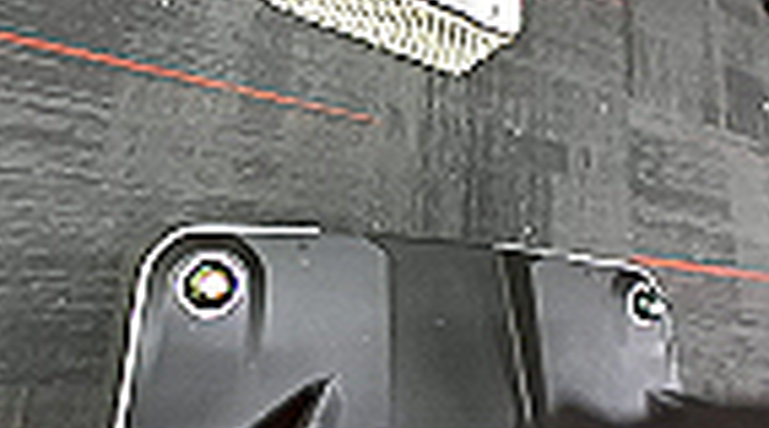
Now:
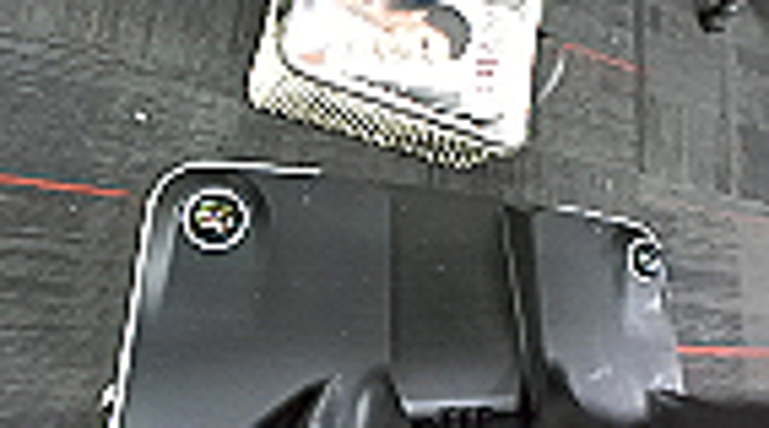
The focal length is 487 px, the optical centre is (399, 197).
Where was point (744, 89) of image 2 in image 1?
[727, 33]
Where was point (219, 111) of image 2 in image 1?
[235, 3]
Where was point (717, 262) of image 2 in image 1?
[709, 188]
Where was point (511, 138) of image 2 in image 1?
[506, 24]
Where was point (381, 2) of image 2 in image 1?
out of view
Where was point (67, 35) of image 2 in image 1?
out of view
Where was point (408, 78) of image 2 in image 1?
out of view
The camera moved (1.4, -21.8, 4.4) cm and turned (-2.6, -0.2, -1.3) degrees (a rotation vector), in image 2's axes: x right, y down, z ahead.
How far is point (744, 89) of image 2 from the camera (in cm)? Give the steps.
Same point in image 1: (727, 33)
Lens distortion: small
Without the rotation = (727, 33) rotated by (2.6, 0.2, 1.3) degrees = (739, 15)
Disparity in y = 15 - 89 = -74 px
Pixels from centre = 15 - 197 = -182 px
Depth = (focal length * move down - pixels from centre * move ahead) / disparity = (487 * (-21.8) - (-182) * 4.4) / (-74) = (-10616.6 - (-800.8)) / (-74) = -9815.8 / (-74) = 132.6 cm
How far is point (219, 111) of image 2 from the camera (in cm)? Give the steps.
Same point in image 1: (235, 3)
Lens distortion: small
Without the rotation = (235, 3) rotated by (2.6, 0.2, 1.3) degrees = (238, -27)
Disparity in y = -27 - 111 = -138 px
Pixels from centre = -27 - 197 = -224 px
Depth = (focal length * move down - pixels from centre * move ahead) / disparity = (487 * (-21.8) - (-224) * 4.4) / (-138) = (-10616.6 - (-985.6)) / (-138) = -9631 / (-138) = 69.8 cm
